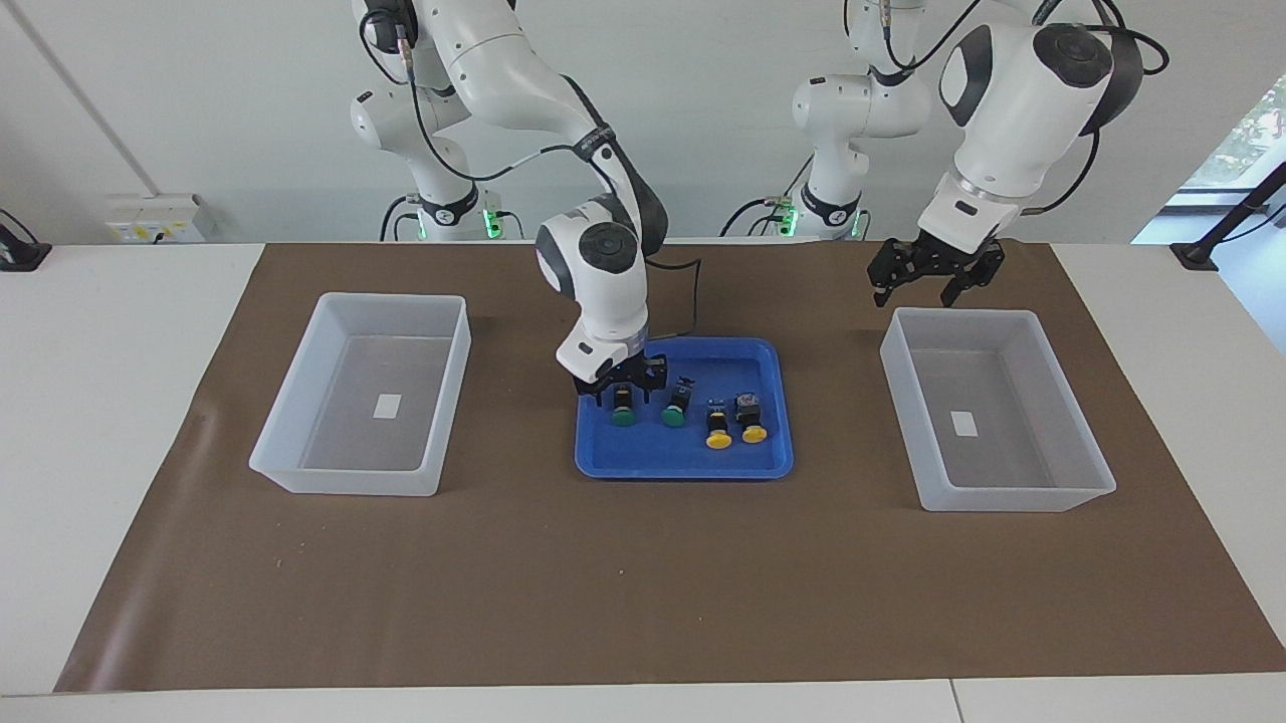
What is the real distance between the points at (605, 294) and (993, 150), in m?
0.419
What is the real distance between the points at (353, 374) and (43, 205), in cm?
161.2
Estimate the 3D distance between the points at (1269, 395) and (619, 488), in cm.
113.6
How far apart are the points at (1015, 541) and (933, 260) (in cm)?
46.3
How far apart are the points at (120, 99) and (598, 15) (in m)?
1.262
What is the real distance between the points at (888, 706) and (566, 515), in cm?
48.7
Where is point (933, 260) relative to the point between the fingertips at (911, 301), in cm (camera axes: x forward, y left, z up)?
-8.3, 1.0, 4.1
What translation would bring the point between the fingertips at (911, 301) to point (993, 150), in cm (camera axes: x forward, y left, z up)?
-22.5, 2.1, 12.2
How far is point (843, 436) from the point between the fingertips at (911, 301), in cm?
27.3
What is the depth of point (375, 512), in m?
0.903
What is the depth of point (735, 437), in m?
0.983
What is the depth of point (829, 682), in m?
0.785
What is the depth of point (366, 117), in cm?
105.9
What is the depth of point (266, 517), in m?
0.898
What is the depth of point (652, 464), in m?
0.953
